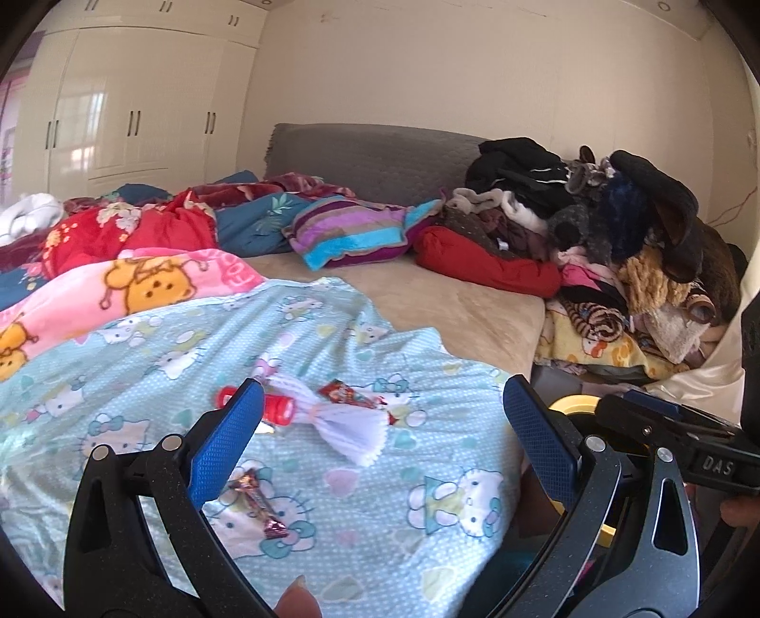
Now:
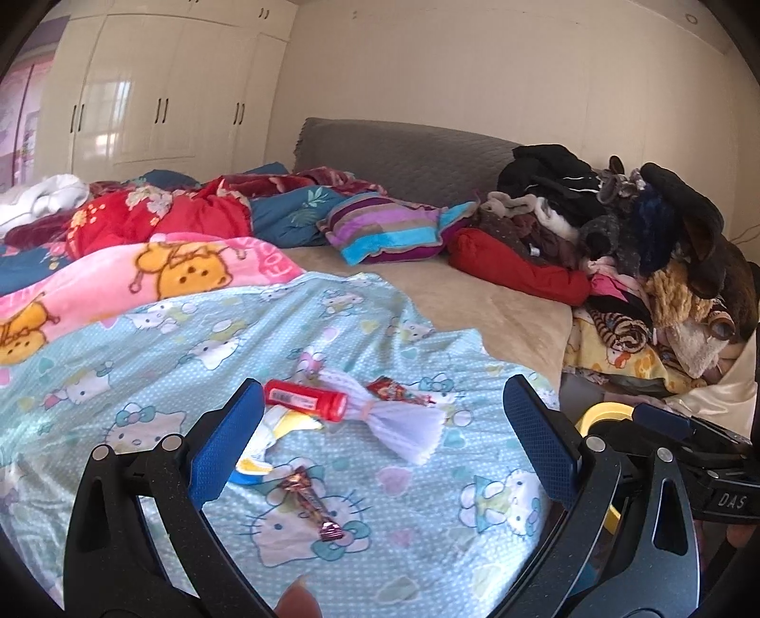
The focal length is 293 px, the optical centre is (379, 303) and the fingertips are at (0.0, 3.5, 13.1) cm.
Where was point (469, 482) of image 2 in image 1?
[418, 483]
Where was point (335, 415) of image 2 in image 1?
[281, 418]
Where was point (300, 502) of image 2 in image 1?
[249, 502]
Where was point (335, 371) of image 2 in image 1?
[284, 376]
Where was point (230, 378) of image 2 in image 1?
[190, 386]
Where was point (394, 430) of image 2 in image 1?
[340, 433]
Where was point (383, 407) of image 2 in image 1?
[328, 409]
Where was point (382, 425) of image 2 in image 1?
[329, 428]
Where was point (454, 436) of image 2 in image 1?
[405, 437]
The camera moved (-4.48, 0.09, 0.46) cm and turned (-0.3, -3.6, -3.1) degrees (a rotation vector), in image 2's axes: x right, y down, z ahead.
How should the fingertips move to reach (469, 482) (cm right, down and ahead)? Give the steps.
In image 1: (418, 483)
Lens distortion: too large to triangulate
Depth ~ 24.0 cm
Right of the camera ~ 8.8 cm
Down from the camera ~ 17.7 cm
Offset = (right, down, depth) - fingertips = (8.8, 17.7, 24.0) - (0.0, 3.5, 13.1) = (8.8, 14.2, 10.9) cm
Would closing now pinch that exact spot? no
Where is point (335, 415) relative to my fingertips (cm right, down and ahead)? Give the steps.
In image 1: (281, 418)
Lens distortion: too large to triangulate
Depth ~ 27.2 cm
Right of the camera ~ -4.4 cm
Down from the camera ~ 11.0 cm
Offset = (right, down, depth) - fingertips = (-4.4, 11.0, 27.2) - (0.0, 3.5, 13.1) = (-4.4, 7.5, 14.1) cm
Would closing now pinch that exact spot? no
